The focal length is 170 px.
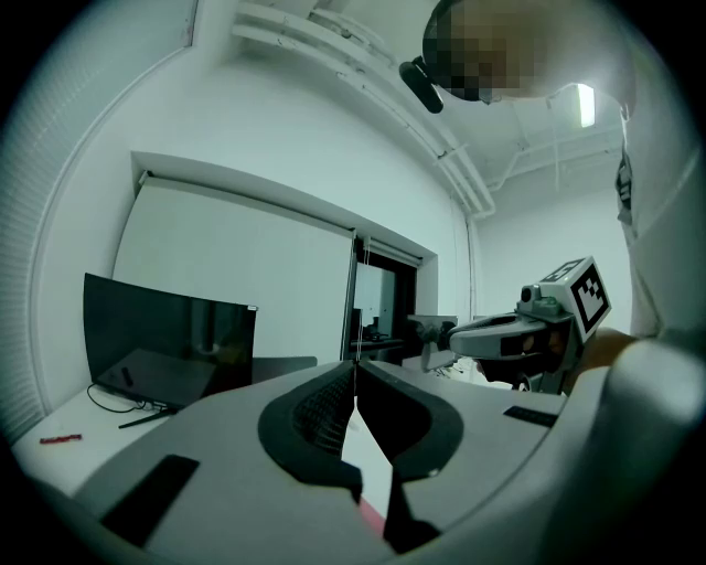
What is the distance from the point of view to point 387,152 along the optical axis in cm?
125.6

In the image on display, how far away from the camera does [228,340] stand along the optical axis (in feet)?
1.321

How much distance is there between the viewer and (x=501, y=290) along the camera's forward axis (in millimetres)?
1989

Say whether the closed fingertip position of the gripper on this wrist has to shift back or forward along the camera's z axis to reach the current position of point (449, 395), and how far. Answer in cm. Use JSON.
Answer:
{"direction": "back", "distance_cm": 5.7}

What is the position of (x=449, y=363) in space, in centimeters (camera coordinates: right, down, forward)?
(76.0, 64.2, 112.1)

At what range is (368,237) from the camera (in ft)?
4.094

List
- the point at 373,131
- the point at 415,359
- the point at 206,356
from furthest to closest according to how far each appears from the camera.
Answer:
1. the point at 373,131
2. the point at 415,359
3. the point at 206,356

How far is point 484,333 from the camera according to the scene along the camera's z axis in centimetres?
13.5

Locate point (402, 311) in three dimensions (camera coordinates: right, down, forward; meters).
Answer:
(0.497, 0.301, 1.614)

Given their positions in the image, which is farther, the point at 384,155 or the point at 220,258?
the point at 384,155

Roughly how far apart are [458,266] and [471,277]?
1.782ft

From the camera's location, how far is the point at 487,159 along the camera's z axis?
1810 mm

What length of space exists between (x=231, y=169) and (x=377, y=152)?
1.119 m

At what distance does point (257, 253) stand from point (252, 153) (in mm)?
511

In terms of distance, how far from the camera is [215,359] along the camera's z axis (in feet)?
1.245

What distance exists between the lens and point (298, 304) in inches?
34.94

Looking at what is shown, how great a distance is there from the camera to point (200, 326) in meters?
0.362

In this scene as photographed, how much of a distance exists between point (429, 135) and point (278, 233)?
5.328ft

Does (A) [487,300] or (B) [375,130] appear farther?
(A) [487,300]

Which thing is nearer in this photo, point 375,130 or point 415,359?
point 415,359

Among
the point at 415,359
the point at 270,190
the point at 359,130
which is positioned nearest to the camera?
the point at 270,190

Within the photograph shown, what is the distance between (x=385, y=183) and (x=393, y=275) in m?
0.812

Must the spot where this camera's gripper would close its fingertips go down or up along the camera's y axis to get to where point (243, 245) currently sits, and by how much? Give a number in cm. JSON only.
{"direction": "up", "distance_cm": 23.5}

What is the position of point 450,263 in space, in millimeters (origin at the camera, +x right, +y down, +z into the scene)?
(1108, -210, 1717)

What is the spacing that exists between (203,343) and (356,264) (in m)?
1.057

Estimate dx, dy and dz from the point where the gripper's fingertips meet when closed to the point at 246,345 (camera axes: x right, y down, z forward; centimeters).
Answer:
(-32.1, 13.7, 31.9)

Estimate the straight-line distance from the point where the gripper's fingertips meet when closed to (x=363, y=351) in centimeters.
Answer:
127.0
